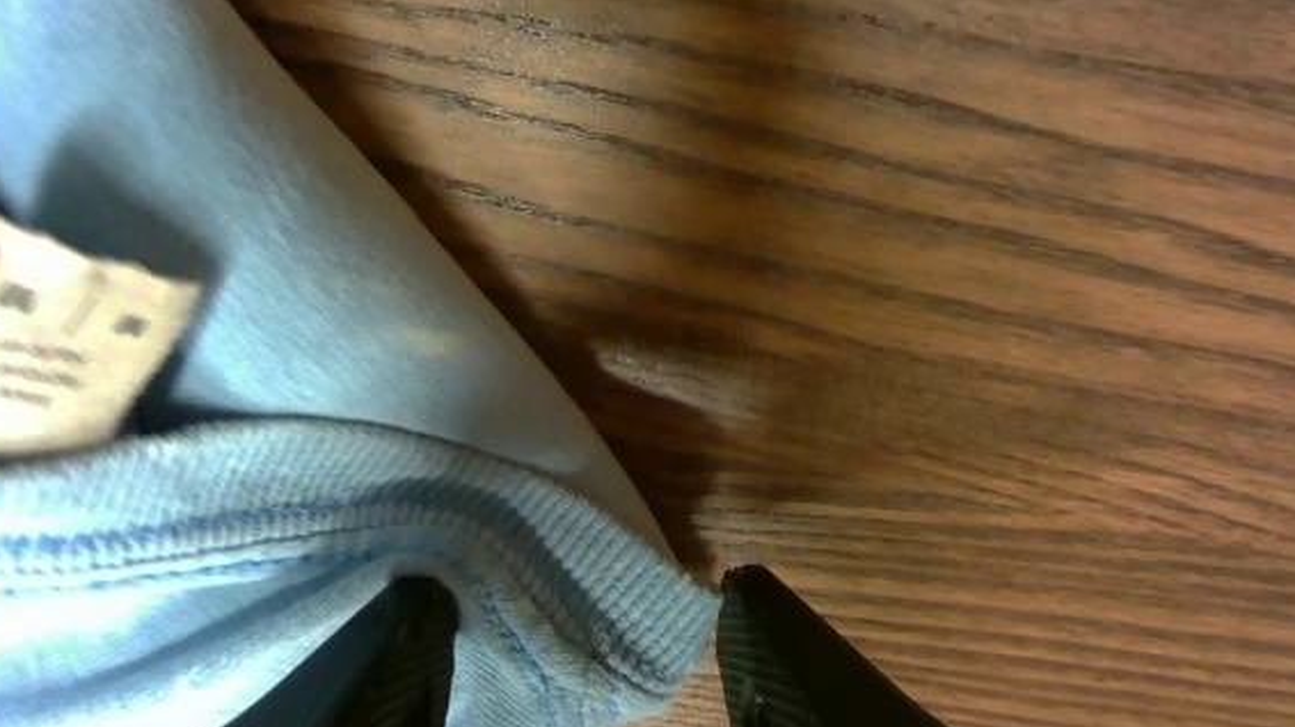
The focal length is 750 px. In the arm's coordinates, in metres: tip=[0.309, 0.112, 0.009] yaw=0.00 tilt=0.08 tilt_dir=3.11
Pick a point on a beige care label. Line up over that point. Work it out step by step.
Beige care label: at (19, 332)
Spot straight below the gripper: (586, 563)
Error right in the image ≈ -0.066 m
Error up in the image ≈ 0.035 m
Image right, in the arm's axes = (cos(yaw), sin(yaw)) = (cos(0.00), sin(0.00)) = (1.000, 0.000)
Image up, in the arm's axes = (-sin(yaw), cos(yaw)) = (0.000, 1.000)
Move = error right × image right + error up × image up = -0.066 × (1.000, 0.000) + 0.035 × (0.000, 1.000) = (-0.066, 0.035) m
Goal = tip + move = (0.309, 0.112) + (-0.066, 0.035) = (0.243, 0.147) m
Distance to move = √((-0.066)² + 0.035²) = 0.075 m
Already lined up (within 0.02 m)? 0.075 ≥ 0.02, so no
